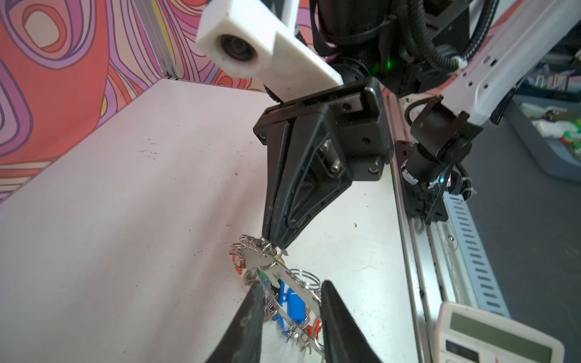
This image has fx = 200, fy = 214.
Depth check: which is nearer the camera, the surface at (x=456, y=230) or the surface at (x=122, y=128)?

The surface at (x=456, y=230) sits closer.

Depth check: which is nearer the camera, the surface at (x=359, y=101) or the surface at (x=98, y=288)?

The surface at (x=359, y=101) sits closer.

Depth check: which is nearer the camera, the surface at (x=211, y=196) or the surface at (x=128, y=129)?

The surface at (x=211, y=196) sits closer.

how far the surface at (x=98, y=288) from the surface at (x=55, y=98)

16.8 inches

